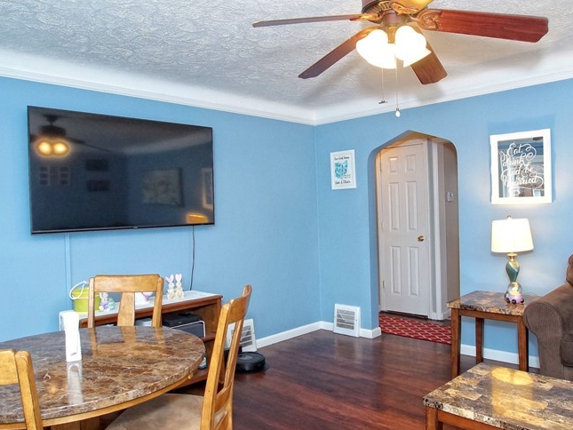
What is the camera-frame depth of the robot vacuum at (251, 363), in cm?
357.4
